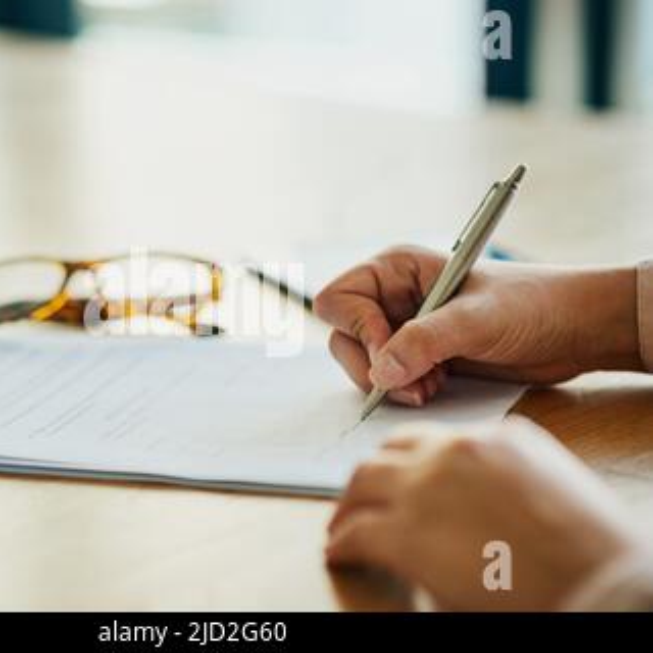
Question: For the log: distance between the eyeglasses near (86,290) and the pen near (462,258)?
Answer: 25.6 centimeters

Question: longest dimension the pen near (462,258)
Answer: 12.7 centimeters

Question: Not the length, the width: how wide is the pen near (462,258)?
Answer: 1.0 centimeters

